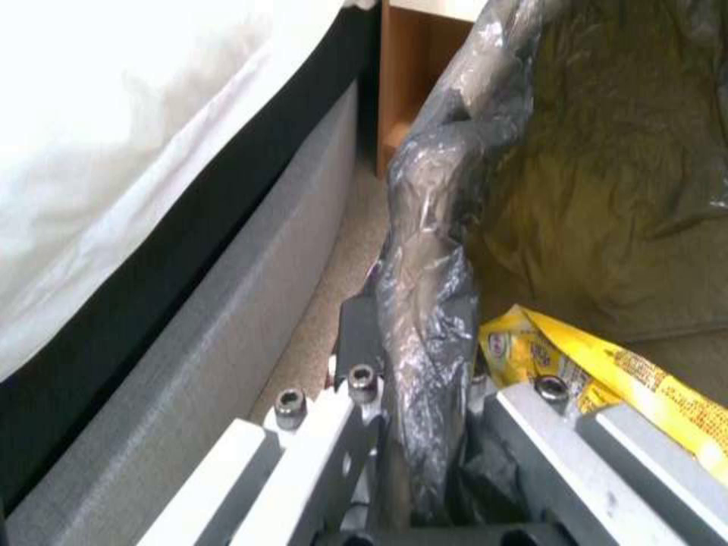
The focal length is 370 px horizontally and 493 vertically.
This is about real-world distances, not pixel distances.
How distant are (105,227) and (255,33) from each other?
6.85 inches

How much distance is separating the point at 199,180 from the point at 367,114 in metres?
0.557

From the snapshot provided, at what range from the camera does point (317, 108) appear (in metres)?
0.607

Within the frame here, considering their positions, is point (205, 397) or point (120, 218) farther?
point (205, 397)

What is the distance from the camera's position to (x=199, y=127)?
1.034 ft

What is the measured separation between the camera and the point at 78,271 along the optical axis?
0.270 m

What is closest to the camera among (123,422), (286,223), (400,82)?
(123,422)

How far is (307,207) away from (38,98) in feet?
1.283

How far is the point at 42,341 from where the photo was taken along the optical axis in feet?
0.869

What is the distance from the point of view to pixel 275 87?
1.212 ft

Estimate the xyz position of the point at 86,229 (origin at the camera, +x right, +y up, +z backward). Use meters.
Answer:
(-0.194, 0.025, -0.259)

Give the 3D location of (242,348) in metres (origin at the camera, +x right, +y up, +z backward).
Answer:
(-0.162, -0.071, -0.496)

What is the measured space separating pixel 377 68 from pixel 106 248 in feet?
2.167

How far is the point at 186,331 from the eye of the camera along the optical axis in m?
0.423

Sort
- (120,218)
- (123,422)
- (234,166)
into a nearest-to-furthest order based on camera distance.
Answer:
(120,218)
(123,422)
(234,166)

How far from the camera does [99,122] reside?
0.765ft

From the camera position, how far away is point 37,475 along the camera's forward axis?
334mm

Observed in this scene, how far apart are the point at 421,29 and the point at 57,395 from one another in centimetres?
83.0

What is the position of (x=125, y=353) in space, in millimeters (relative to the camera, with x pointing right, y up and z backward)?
(-243, -58, -379)

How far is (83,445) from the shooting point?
0.355m

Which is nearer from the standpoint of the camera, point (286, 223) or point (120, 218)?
point (120, 218)

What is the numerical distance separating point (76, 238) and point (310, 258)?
1.311ft

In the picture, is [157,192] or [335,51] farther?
[335,51]
